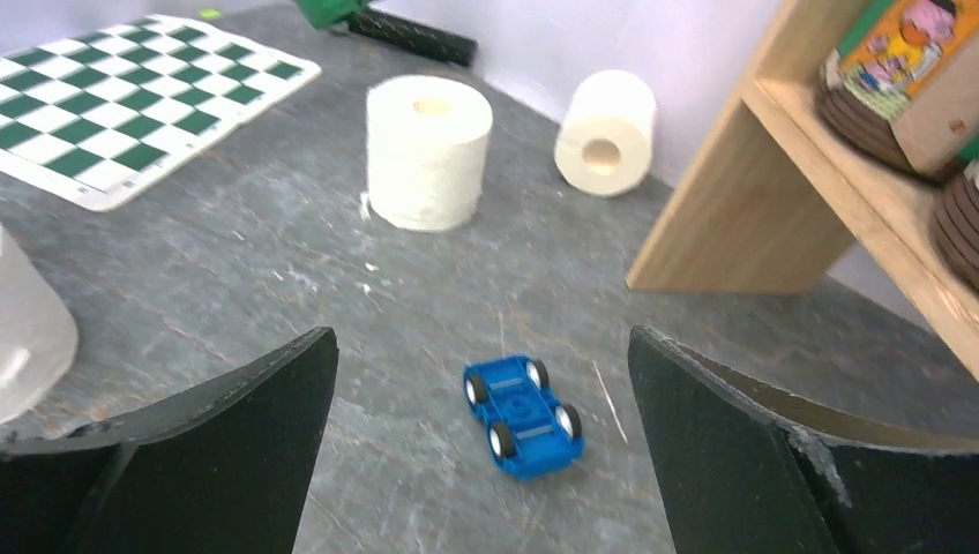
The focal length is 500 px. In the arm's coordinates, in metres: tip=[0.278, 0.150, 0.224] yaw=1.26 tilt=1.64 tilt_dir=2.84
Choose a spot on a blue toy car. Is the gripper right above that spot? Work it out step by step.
Blue toy car: at (522, 417)
Spot straight below the gripper: (423, 543)
Error right in the image ≈ 0.059 m
Error up in the image ≈ 0.074 m
Image right, in the arm's axes = (cos(yaw), sin(yaw)) = (cos(1.26), sin(1.26)) = (0.306, 0.952)
Image up, in the arm's axes = (-sin(yaw), cos(yaw)) = (-0.952, 0.306)
Move = error right × image right + error up × image up = 0.059 × (0.306, 0.952) + 0.074 × (-0.952, 0.306) = (-0.052, 0.079) m
Goal = tip + move = (0.278, 0.150) + (-0.052, 0.079) = (0.226, 0.229) m
Distance to move = √((-0.052)² + 0.079²) = 0.095 m
Lined up (within 0.02 m)? 0.095 ≥ 0.02, so no
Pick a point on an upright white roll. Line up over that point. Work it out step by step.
Upright white roll: at (428, 151)
Spot straight below the gripper: (423, 543)
Error right in the image ≈ -0.027 m
Error up in the image ≈ 0.273 m
Image right, in the arm's axes = (cos(yaw), sin(yaw)) = (cos(1.26), sin(1.26)) = (0.306, 0.952)
Image up, in the arm's axes = (-sin(yaw), cos(yaw)) = (-0.952, 0.306)
Move = error right × image right + error up × image up = -0.027 × (0.306, 0.952) + 0.273 × (-0.952, 0.306) = (-0.268, 0.058) m
Goal = tip + move = (0.278, 0.150) + (-0.268, 0.058) = (0.010, 0.208) m
Distance to move = √((-0.268)² + 0.058²) = 0.274 m
Lined up to begin with (within 0.02 m)? 0.274 ≥ 0.02, so no
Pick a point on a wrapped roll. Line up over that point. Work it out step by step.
Wrapped roll: at (889, 69)
Spot straight below the gripper: (423, 543)
Error right in the image ≈ 0.195 m
Error up in the image ≈ 0.153 m
Image right, in the arm's axes = (cos(yaw), sin(yaw)) = (cos(1.26), sin(1.26)) = (0.306, 0.952)
Image up, in the arm's axes = (-sin(yaw), cos(yaw)) = (-0.952, 0.306)
Move = error right × image right + error up × image up = 0.195 × (0.306, 0.952) + 0.153 × (-0.952, 0.306) = (-0.086, 0.232) m
Goal = tip + move = (0.278, 0.150) + (-0.086, 0.232) = (0.192, 0.382) m
Distance to move = √((-0.086)² + 0.232²) = 0.247 m
Lined up to begin with (within 0.02 m)? 0.247 ≥ 0.02, so no
